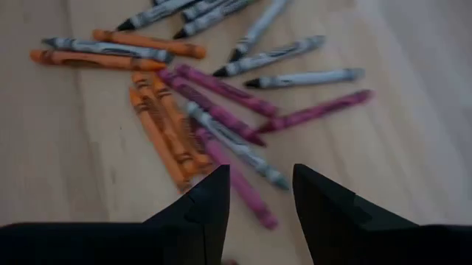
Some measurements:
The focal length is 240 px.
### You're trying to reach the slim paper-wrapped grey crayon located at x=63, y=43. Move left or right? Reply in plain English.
To center on the slim paper-wrapped grey crayon located at x=63, y=43, the arm must translate left.

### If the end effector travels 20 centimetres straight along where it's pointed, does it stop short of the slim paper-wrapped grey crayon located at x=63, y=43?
no

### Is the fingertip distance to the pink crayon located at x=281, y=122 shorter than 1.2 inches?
no

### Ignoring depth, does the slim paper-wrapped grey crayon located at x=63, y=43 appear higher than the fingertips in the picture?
Yes.

